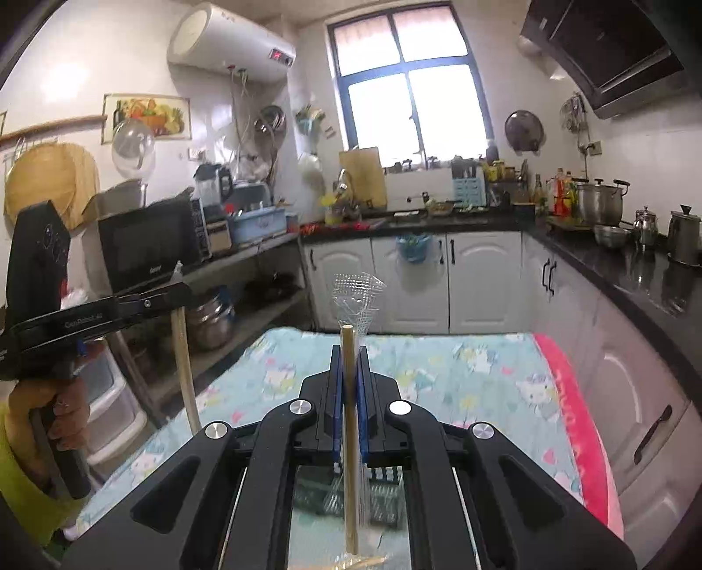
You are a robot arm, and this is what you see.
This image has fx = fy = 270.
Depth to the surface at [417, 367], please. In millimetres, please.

530 mm

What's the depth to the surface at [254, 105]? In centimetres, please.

143.3 cm

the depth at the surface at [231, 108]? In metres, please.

1.370 m

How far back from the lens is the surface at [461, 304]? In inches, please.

54.6 in

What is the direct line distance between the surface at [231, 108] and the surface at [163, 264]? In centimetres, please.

126.8 cm

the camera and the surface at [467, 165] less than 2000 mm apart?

yep

